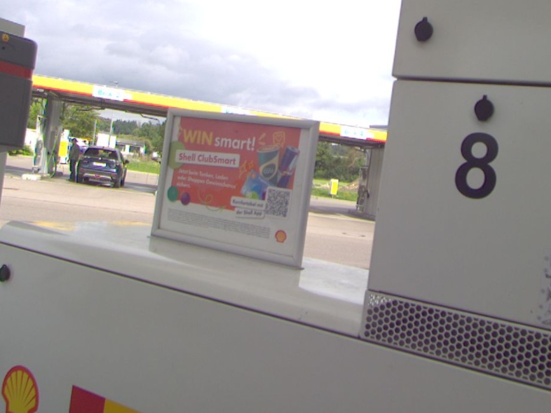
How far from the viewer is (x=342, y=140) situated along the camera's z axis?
93.3ft

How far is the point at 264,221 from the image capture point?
67.5 feet

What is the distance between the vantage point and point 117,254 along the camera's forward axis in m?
10.8

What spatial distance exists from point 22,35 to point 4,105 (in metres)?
0.22

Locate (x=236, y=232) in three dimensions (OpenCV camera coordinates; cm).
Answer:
(-99, 64, 1659)

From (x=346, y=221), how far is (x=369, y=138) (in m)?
3.57

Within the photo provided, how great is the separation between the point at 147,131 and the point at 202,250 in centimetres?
1135

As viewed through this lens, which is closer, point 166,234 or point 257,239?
point 166,234

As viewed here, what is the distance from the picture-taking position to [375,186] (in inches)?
1131

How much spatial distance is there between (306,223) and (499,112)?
46.8 ft

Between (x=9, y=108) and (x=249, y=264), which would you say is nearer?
(x=9, y=108)

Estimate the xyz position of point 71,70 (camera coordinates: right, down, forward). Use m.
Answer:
(-0.65, -0.42, 2.05)

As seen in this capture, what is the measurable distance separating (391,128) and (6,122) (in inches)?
1157

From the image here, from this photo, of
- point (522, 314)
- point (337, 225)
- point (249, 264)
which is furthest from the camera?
point (337, 225)

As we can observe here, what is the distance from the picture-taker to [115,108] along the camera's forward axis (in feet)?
97.2

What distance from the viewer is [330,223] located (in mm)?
23396

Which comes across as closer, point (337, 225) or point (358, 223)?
point (337, 225)

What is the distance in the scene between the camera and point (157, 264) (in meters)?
9.09

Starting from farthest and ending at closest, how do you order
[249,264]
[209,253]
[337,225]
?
[337,225] → [209,253] → [249,264]

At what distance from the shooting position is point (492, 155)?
24.9 m

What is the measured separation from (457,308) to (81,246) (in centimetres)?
625

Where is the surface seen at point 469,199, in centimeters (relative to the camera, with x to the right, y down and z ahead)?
(815, -29, 2572)

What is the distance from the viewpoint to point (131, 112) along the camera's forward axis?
27.0 meters
